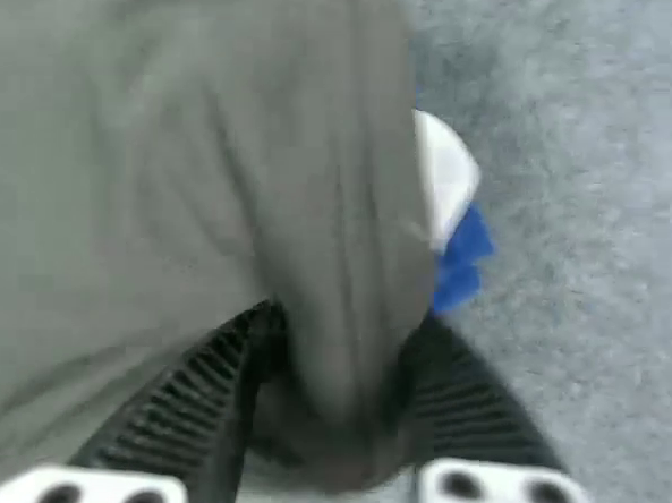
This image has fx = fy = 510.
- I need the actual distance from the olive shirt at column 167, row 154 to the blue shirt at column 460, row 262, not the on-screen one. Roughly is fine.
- roughly 12 centimetres
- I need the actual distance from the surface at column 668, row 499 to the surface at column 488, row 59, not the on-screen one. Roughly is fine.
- roughly 22 centimetres
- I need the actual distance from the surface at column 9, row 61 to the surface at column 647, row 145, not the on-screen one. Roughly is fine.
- roughly 26 centimetres
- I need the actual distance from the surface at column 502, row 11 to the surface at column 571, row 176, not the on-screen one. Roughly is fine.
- roughly 8 centimetres
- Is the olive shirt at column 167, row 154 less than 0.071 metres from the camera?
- no
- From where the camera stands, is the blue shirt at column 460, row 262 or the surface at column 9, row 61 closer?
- the surface at column 9, row 61
